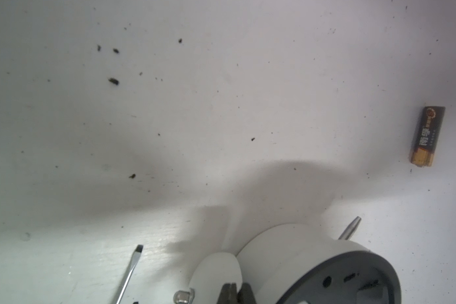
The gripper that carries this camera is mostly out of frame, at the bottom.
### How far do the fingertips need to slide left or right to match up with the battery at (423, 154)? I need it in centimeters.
16.4 centimeters right.

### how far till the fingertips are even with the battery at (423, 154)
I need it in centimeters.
~11.7 centimeters.

